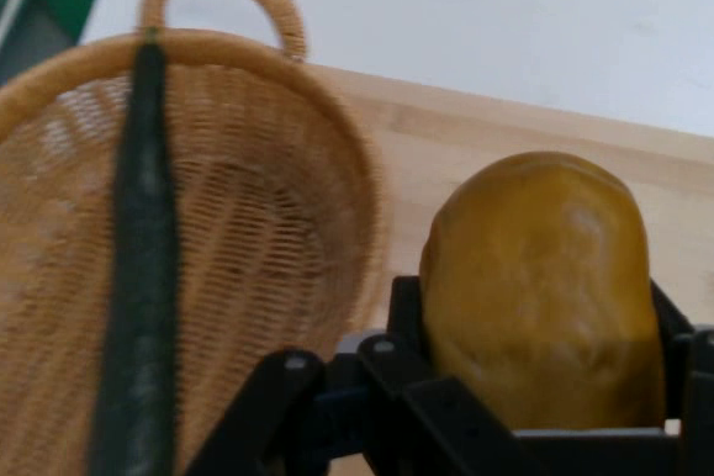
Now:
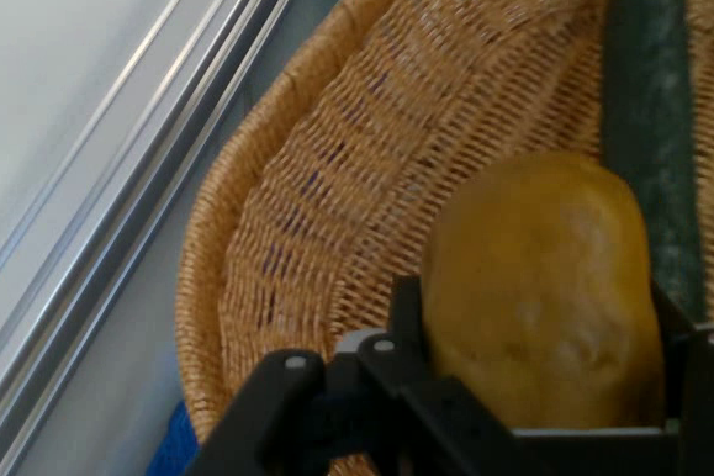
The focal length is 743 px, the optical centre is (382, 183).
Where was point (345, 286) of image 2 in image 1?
out of view
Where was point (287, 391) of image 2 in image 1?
on the gripper
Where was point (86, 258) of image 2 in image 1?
out of view
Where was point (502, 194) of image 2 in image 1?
moved
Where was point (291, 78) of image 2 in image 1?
out of view
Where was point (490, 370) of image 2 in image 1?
moved
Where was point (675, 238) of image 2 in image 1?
[138, 368]
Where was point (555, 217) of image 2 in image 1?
moved
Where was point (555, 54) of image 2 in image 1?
hidden
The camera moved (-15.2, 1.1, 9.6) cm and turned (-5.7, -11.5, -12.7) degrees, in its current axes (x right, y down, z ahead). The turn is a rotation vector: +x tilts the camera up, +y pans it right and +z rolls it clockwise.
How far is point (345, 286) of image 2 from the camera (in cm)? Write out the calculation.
Same point in image 1: out of view, so can't triangulate
Depth by eye: about 34.8 cm
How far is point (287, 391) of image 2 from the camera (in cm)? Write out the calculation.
Same point in image 1: it moves with the camera, so can't triangulate
Depth by eye: about 12.3 cm
